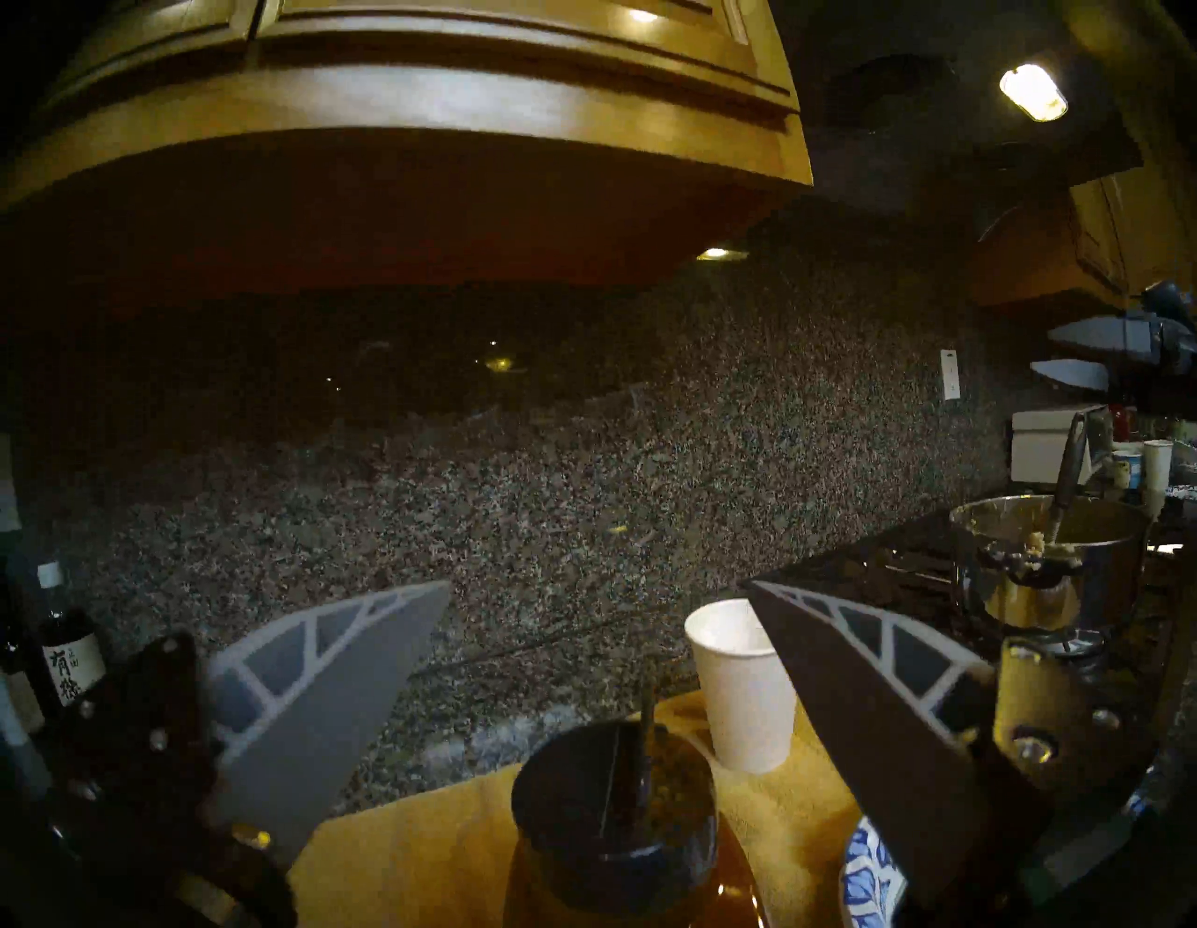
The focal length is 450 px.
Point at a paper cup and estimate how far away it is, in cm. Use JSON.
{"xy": [750, 694], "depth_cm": 29.2}
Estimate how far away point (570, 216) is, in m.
0.392
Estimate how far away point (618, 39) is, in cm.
26.9
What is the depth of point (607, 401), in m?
0.600
